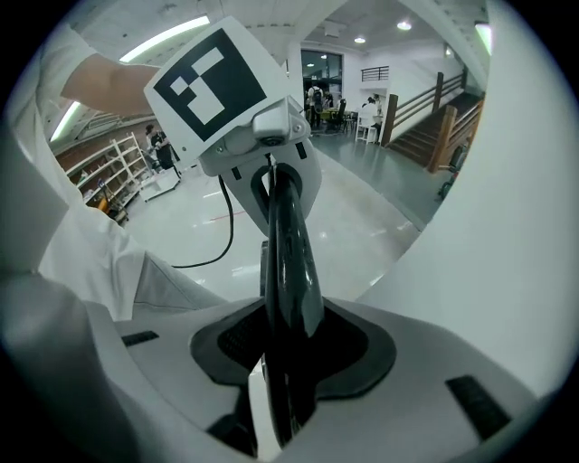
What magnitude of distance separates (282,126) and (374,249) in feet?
4.55

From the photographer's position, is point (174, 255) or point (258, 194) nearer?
point (258, 194)

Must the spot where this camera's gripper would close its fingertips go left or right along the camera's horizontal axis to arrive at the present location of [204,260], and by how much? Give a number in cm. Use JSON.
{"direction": "left", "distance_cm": 90.1}

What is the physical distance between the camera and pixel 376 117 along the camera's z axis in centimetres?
244.0

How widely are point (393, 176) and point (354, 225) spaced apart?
1050mm

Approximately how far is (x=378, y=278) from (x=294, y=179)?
3.986 feet

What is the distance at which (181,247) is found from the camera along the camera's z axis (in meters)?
1.41

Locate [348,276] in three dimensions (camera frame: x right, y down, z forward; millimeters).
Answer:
(462, 381, 1048)

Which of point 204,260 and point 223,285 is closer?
point 223,285

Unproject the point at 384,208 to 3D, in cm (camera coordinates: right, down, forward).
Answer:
(98.9, -23.1, 129.6)

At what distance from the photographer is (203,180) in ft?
8.78

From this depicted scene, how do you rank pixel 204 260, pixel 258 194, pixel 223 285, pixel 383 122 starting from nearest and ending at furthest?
pixel 258 194
pixel 223 285
pixel 204 260
pixel 383 122

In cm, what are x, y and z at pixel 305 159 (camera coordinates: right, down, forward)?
(1.2, -6.4, 11.6)

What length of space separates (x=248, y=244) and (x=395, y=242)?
59.92 inches

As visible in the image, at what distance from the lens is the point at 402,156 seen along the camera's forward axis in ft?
7.45

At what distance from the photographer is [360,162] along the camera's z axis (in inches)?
77.68

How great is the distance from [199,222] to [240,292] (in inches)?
49.90

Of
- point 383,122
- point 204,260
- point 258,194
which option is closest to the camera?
point 258,194

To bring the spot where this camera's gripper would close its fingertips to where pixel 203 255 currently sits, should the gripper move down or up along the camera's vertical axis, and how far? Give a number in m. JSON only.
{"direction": "down", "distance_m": 0.222}

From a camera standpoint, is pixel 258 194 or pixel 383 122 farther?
pixel 383 122

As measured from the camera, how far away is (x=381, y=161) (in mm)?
2008

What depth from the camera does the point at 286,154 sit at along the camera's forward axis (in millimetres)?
111

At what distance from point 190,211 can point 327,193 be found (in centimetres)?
214.7

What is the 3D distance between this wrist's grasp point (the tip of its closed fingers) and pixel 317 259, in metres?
1.12

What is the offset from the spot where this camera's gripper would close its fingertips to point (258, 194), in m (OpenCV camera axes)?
(-0.028, -0.089, 0.028)

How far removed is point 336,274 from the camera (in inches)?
42.18

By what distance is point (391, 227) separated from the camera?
4.122ft
